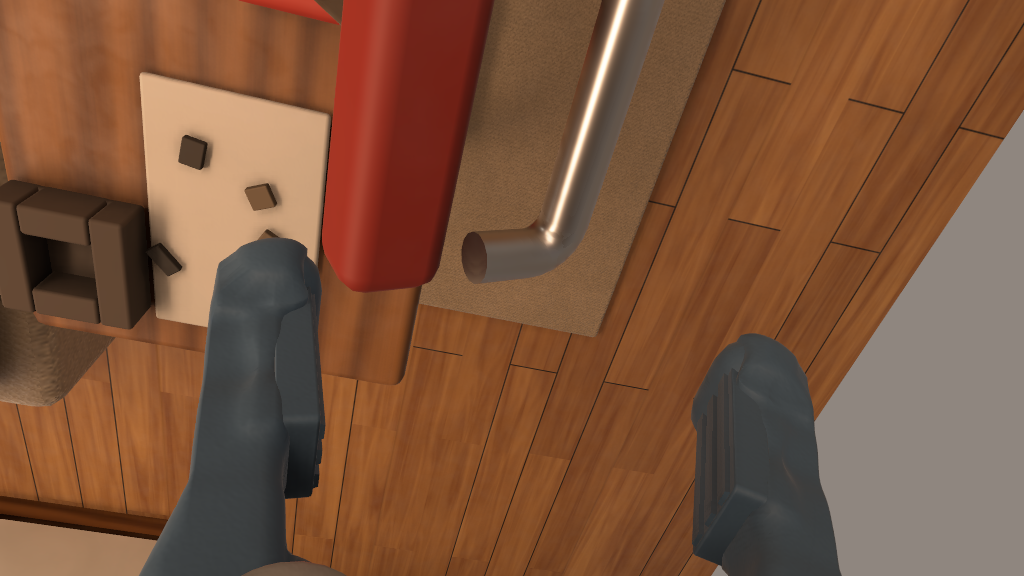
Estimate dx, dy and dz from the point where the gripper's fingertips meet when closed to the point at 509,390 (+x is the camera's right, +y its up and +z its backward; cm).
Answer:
(-0.8, -27.2, -164.7)

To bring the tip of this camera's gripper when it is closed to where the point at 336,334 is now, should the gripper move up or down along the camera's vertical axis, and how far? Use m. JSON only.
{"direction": "down", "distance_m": 0.042}

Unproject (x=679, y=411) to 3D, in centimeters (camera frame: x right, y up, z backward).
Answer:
(47.0, -34.7, -181.3)

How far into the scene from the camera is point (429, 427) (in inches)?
72.60

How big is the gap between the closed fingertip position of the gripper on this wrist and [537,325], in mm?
1503

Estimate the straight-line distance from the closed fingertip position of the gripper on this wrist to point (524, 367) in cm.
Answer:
161.7

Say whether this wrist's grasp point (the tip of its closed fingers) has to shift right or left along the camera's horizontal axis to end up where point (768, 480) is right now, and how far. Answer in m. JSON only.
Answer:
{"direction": "right", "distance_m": 0.036}

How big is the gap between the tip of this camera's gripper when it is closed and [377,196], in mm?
68

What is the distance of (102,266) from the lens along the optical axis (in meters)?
0.598

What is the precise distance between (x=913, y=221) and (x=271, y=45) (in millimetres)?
1482

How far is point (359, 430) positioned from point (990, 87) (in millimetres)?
1723

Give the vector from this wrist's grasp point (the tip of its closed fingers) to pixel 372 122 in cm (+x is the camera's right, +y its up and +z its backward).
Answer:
(-3.6, 4.9, -3.6)

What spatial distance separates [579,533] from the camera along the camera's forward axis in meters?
2.101

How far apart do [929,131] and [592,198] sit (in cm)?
150.1

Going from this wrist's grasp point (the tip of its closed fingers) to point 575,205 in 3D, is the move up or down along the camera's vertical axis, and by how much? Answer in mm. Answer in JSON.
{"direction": "up", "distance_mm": 33}

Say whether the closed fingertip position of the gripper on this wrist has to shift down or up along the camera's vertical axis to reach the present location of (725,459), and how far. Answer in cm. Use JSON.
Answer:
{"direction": "down", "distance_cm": 1.7}

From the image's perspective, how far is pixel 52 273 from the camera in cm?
63.8

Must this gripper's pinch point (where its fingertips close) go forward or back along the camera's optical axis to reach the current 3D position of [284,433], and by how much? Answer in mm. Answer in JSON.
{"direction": "back", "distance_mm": 41}

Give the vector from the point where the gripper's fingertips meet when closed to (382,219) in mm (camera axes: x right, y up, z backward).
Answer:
(-36, 27, -51)

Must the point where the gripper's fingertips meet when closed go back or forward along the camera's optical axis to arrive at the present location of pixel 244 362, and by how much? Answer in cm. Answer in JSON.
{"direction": "back", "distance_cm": 3.3}
